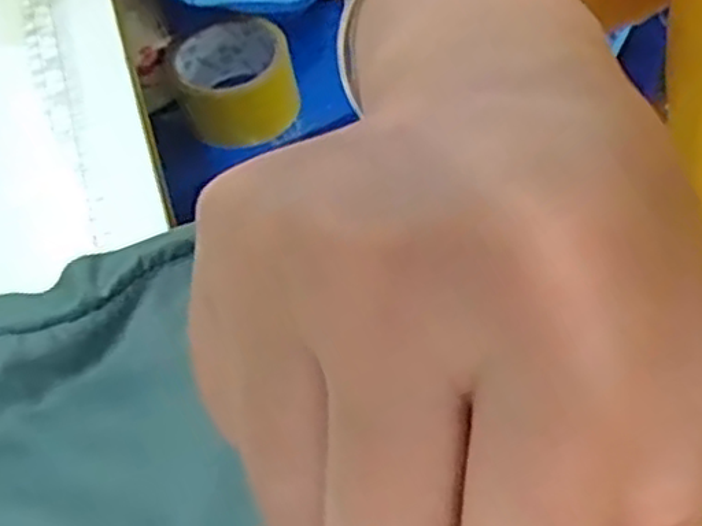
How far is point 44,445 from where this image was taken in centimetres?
24.0

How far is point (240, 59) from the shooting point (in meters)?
0.718

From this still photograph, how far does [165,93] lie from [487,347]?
0.624 meters

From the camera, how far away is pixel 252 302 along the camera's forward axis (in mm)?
127

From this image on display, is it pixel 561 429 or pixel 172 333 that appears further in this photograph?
pixel 172 333

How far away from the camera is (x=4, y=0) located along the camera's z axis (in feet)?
1.441

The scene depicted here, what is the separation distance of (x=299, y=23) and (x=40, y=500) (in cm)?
55.3

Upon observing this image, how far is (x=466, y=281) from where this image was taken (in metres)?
0.111

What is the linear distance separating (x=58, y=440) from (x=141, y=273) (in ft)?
0.183

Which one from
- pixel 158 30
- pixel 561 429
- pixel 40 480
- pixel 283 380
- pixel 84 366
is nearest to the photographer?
pixel 561 429

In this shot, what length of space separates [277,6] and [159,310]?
49.9 cm

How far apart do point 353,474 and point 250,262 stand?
0.035 metres

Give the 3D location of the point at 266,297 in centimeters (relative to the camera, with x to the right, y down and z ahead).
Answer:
(-1.2, 0.5, 12.6)

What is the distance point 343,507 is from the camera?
0.118 metres

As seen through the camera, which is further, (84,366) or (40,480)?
(84,366)

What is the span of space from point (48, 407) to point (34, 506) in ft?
0.107

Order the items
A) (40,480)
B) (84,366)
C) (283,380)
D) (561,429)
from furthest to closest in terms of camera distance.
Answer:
(84,366) → (40,480) → (283,380) → (561,429)

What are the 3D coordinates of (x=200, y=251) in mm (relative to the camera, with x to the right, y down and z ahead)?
(-25, -2, 141)

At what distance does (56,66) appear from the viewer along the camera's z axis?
0.406 meters

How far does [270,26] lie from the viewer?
69.1 centimetres

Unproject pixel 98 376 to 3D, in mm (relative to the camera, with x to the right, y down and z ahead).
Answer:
(-76, 34, 254)

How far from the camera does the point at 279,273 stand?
124 mm

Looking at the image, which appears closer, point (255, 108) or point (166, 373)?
point (166, 373)
